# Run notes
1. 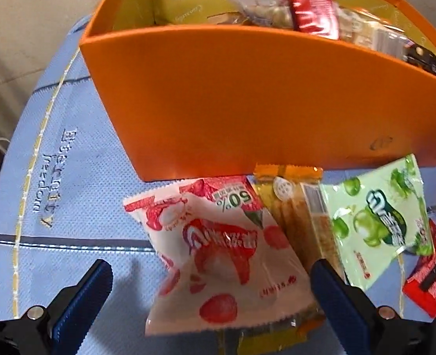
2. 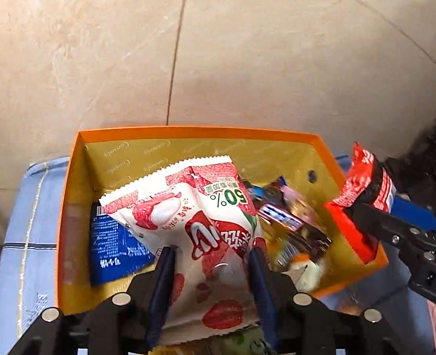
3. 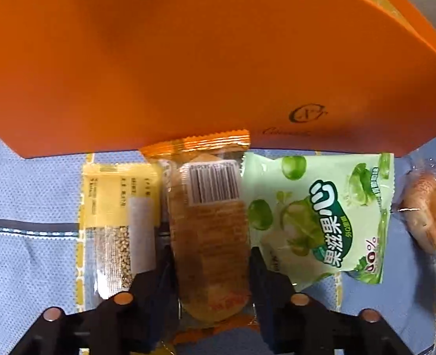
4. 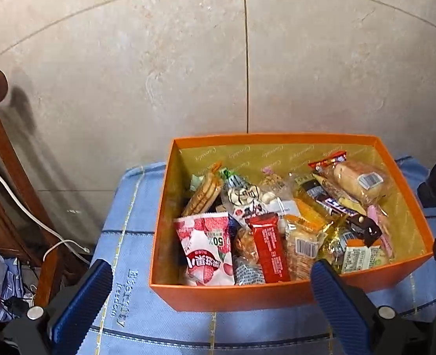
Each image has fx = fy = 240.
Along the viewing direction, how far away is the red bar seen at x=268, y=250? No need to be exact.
Its depth is about 240 millimetres.
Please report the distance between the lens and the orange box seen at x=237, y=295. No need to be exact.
213 millimetres.
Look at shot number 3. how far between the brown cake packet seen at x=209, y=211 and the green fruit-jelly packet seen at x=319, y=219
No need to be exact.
Straight line: 61 millimetres.
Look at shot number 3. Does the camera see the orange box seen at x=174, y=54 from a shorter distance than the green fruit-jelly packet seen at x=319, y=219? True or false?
True.
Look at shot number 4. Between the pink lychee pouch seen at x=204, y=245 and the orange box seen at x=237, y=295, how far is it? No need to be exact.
Approximately 81 millimetres.
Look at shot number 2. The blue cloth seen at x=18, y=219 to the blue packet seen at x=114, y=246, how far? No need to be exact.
The distance is about 174 millimetres.
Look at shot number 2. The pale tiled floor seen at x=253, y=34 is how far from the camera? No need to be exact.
Maybe 248 millimetres.
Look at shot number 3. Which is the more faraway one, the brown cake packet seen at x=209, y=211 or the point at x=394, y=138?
The point at x=394, y=138 is the more distant one.
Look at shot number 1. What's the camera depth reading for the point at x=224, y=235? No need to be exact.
Roughly 135 millimetres from the viewpoint.
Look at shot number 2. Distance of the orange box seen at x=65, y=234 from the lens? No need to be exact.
Its depth is about 174 millimetres.
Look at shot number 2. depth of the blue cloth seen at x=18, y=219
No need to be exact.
258 millimetres.
